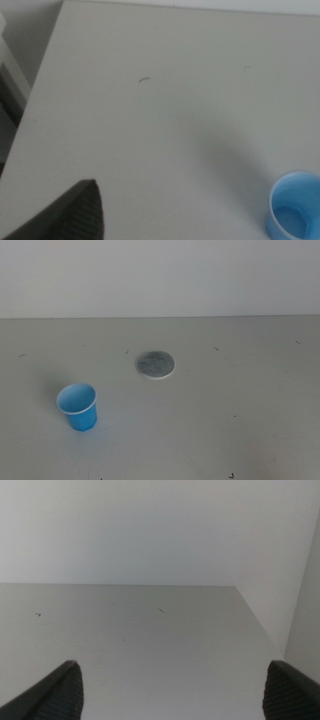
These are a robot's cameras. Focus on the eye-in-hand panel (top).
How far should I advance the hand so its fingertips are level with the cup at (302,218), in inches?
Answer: 10.4 inches.
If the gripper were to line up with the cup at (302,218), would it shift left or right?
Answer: Right.
